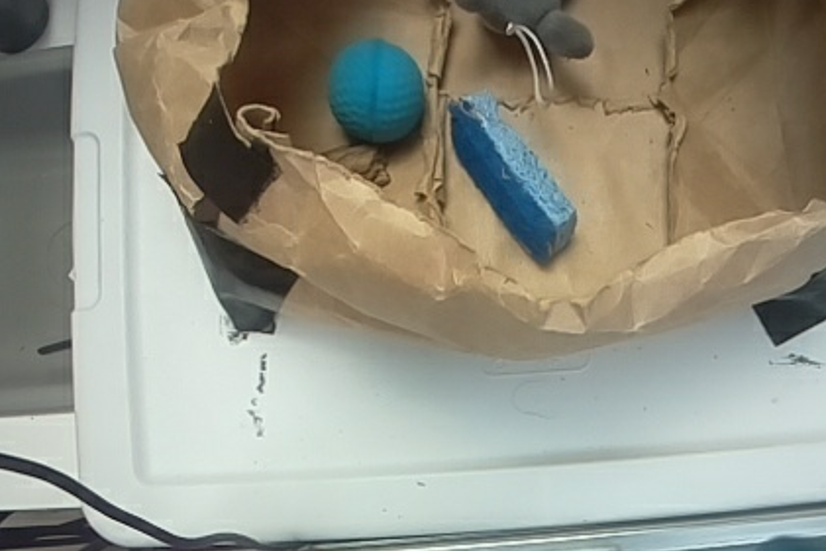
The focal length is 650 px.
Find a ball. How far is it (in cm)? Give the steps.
Position in the image: (373, 79)
Edge pixels: (377, 40), (377, 142)
Apparent size = 142 - 40 = 102 px
Actual size: about 4.5 cm
Depth = focal length * actual size / apparent size = 650 * 4.5 / 102 = 28.7 cm
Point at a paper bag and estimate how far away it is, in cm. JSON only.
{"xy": [752, 73], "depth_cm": 28.7}
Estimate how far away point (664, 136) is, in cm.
29.2
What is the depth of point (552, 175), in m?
0.29
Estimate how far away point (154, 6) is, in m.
0.19
